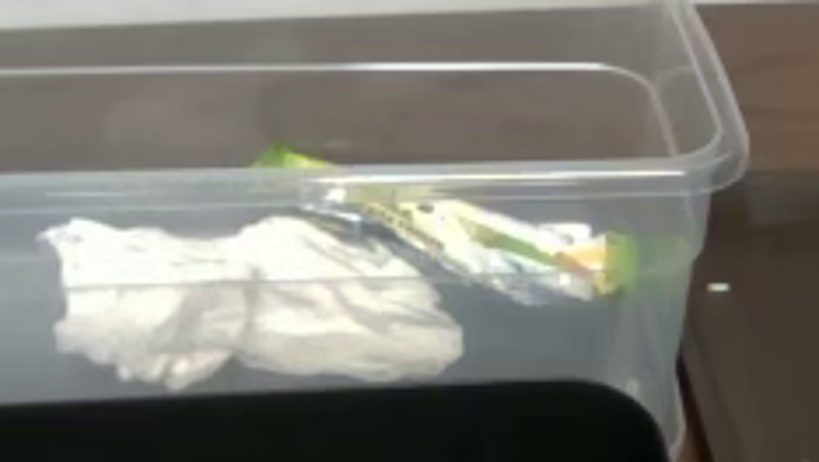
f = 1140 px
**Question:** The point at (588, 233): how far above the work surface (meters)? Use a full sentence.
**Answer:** Measured up from the work surface, the point at (588, 233) is at 0.083 metres.

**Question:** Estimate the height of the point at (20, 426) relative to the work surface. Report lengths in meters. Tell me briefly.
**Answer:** The point at (20, 426) is 0.037 metres above the work surface.

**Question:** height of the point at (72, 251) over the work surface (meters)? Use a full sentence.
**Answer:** Relative to the work surface, the height of the point at (72, 251) is 0.081 metres.

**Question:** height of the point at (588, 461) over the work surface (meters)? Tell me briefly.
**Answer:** The point at (588, 461) is 0.019 metres above the work surface.

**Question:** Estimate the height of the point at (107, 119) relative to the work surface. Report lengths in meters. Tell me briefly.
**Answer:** The point at (107, 119) is 0.053 metres above the work surface.

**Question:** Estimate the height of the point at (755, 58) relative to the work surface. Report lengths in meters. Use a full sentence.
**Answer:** Relative to the work surface, the height of the point at (755, 58) is 0.000 metres.

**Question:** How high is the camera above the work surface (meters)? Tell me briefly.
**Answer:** The lens's height over the work surface is 0.232 metres.

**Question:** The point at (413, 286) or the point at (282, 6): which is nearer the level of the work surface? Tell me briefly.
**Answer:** The one that's lower is the point at (413, 286).

